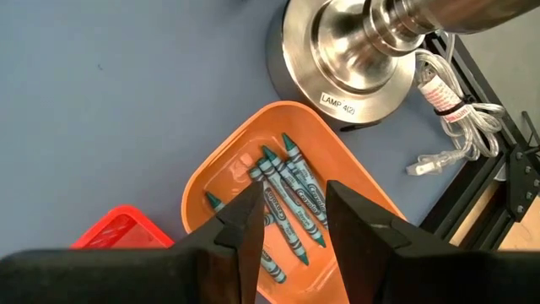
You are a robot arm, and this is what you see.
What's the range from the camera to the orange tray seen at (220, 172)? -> 20.8 centimeters
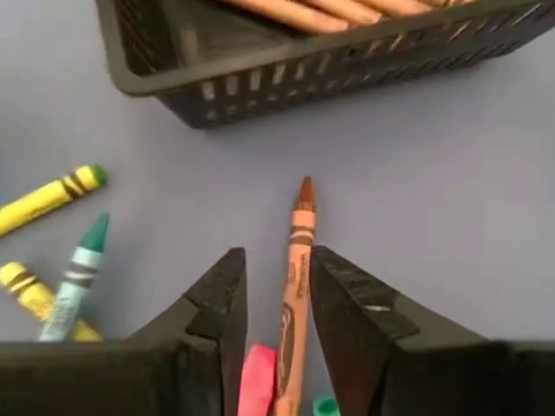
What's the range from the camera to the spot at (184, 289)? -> 12.7 centimeters
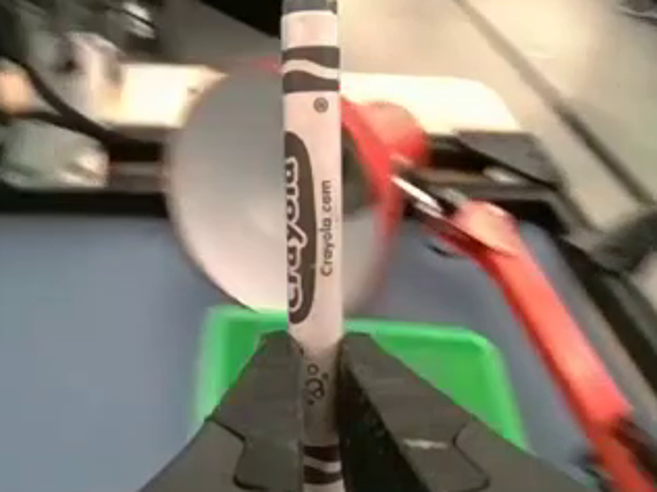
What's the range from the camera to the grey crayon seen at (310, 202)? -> 10.2 centimeters
